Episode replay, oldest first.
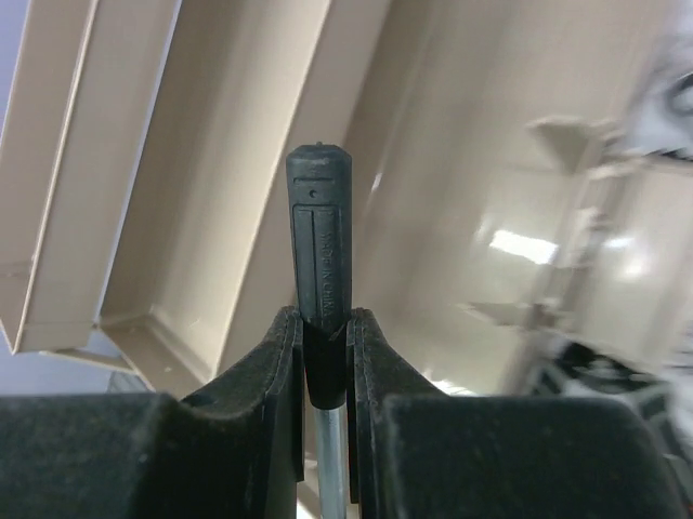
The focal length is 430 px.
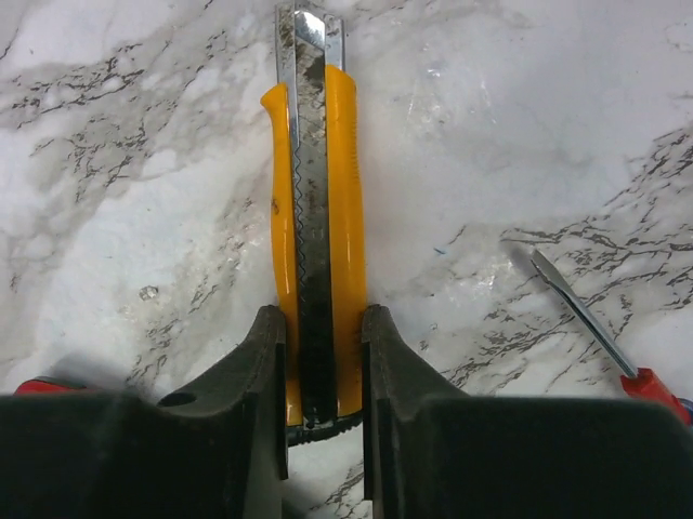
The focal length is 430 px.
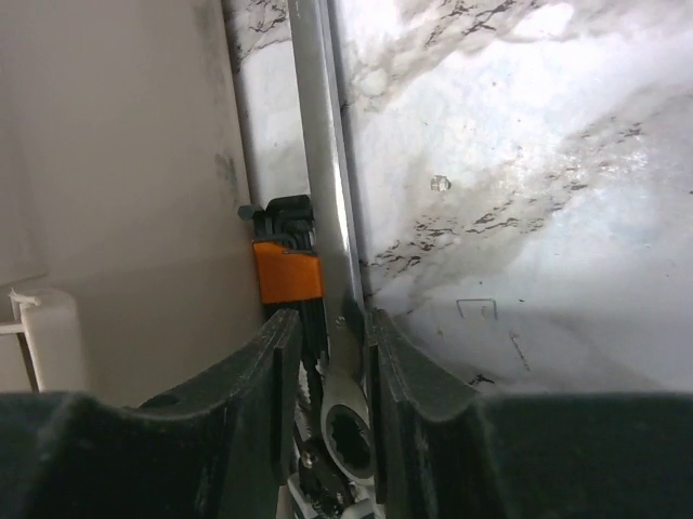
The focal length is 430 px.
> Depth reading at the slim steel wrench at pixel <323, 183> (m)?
Roughly 0.151 m from the viewpoint.
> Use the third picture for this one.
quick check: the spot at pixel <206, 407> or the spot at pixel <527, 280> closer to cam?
The spot at pixel <206, 407>, I think.
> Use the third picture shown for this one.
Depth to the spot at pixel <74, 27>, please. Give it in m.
Roughly 0.147 m.
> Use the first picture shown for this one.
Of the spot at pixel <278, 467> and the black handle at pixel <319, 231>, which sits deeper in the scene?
The black handle at pixel <319, 231> is further.
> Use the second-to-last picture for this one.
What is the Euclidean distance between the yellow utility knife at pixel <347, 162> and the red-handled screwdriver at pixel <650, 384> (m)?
0.129 m
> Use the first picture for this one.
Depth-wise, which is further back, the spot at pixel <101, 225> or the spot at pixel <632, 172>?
That's the spot at pixel <101, 225>.
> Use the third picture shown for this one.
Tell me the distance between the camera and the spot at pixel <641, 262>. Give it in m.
I'd estimate 0.090 m.
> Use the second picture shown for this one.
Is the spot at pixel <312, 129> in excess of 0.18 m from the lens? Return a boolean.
false
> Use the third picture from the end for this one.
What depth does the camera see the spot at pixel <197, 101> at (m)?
Roughly 0.343 m from the viewpoint.
